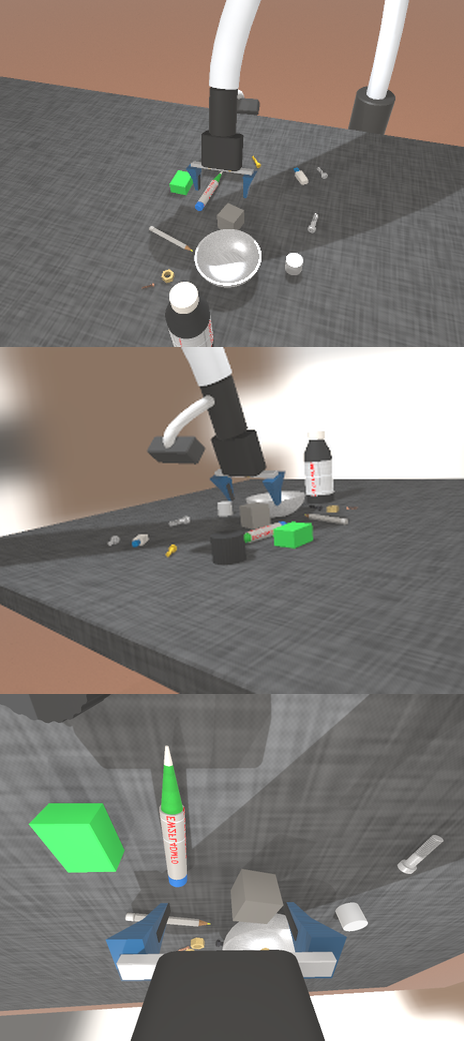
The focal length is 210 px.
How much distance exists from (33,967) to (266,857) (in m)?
0.388

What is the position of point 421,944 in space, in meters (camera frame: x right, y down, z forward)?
(0.307, 0.125, 0.343)

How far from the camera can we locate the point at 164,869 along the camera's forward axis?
17.4 centimetres

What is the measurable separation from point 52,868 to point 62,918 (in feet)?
0.276

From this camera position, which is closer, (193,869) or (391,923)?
(193,869)

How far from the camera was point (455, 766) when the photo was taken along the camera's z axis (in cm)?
12.4

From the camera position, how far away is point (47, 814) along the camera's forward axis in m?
0.117

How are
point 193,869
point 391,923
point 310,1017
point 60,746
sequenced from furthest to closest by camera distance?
point 391,923, point 193,869, point 60,746, point 310,1017

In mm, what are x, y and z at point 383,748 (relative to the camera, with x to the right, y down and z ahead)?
(81, -64, 114)

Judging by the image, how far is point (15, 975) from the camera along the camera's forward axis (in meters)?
0.337

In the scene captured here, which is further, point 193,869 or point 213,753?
point 193,869

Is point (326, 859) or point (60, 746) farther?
point (326, 859)

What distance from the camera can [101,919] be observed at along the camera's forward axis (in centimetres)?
22.6

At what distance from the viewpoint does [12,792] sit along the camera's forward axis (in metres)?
0.119

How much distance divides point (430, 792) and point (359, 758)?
0.061 m

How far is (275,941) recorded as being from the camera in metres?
0.270

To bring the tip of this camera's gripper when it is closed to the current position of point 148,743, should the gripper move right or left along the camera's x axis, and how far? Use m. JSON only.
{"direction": "left", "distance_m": 0.039}

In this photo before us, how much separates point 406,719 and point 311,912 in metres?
0.187

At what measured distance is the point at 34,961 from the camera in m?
0.299

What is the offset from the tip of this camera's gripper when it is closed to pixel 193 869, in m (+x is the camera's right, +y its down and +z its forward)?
(-0.029, -0.025, 0.032)

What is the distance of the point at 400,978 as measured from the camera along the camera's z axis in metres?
0.510

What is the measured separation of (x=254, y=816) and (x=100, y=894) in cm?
15.7

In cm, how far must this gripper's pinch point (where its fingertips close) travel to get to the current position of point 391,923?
25.6

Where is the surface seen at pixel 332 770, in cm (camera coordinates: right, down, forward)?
(5.7, -5.6, 12.1)

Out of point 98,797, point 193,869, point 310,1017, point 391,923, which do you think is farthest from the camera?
point 391,923

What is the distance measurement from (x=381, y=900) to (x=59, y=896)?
0.324 meters

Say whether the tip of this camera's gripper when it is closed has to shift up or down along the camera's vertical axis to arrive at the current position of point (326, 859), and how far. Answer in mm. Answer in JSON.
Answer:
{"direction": "up", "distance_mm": 33}
